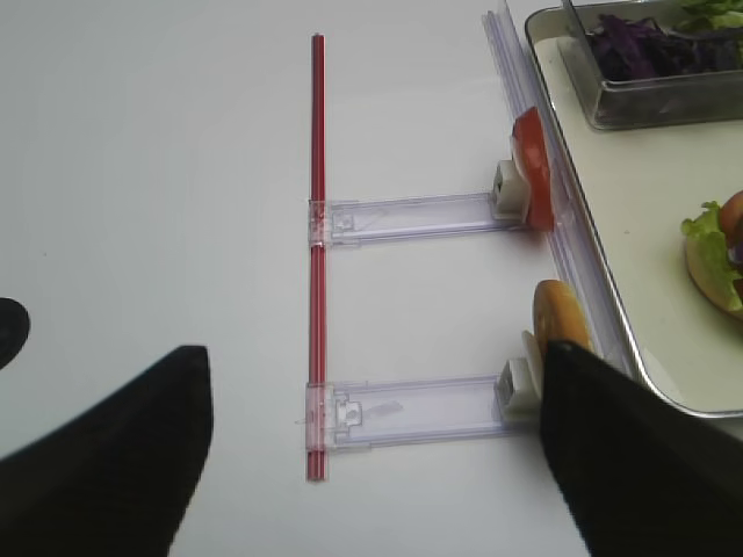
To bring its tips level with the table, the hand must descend 21 cm.
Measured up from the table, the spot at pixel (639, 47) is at 4 cm.
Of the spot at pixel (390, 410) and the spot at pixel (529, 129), the spot at pixel (390, 410) is lower.
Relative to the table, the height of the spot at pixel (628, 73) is 4 cm.
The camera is 33 cm above the table.
